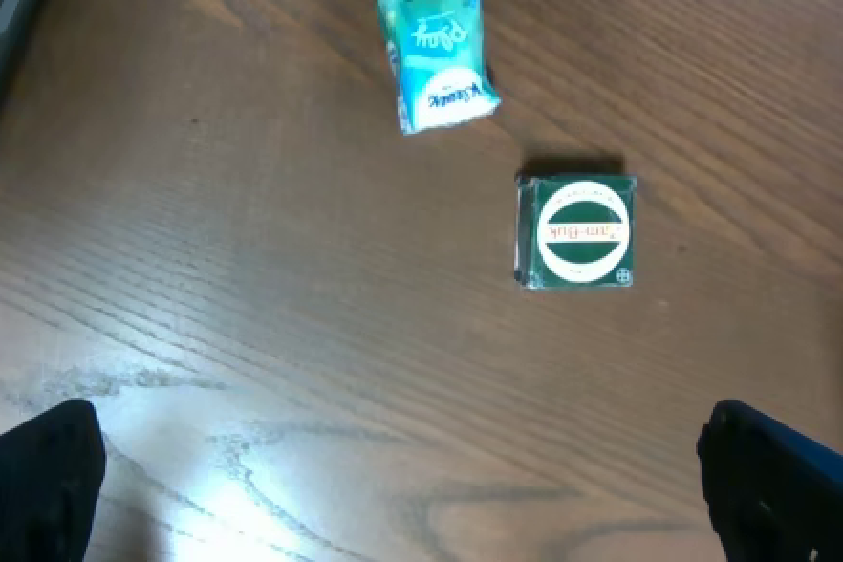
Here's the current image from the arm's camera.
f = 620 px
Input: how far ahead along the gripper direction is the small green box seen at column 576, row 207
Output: About 24.0 cm.
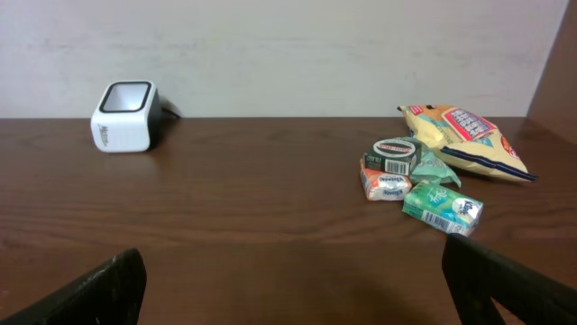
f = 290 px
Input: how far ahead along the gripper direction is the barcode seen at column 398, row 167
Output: About 27.6 cm.
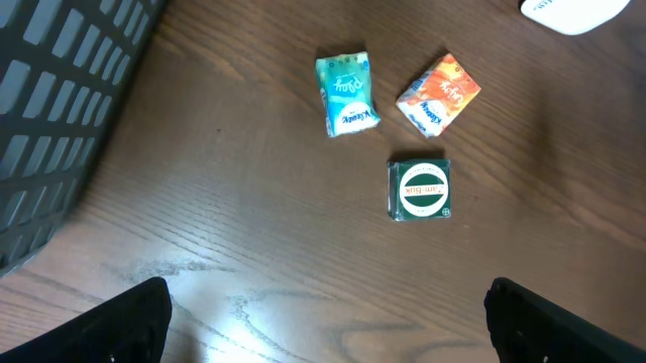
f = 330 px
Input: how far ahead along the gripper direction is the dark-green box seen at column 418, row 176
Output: About 23.8 cm.
